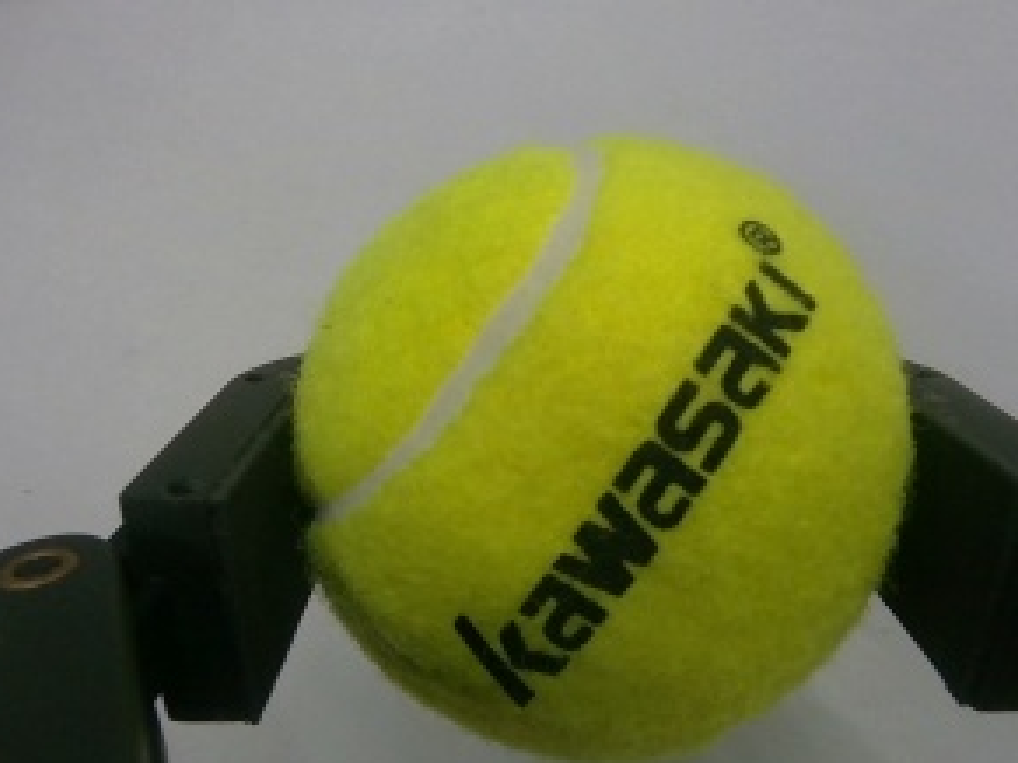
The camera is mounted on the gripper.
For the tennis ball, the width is 63 mm.
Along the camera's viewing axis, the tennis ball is 66 mm out.
